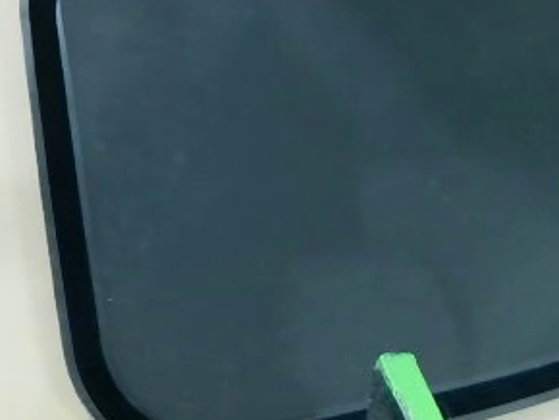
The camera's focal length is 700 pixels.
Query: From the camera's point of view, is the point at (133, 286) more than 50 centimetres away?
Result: No
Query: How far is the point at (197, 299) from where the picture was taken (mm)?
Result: That's 287 millimetres.
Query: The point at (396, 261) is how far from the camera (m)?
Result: Around 0.297 metres.
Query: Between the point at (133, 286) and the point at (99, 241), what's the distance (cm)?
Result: Estimated: 2.4 centimetres.
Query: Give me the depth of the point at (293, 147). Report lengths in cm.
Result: 30.0 centimetres, roughly.
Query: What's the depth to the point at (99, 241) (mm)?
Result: Estimated at 287 millimetres.
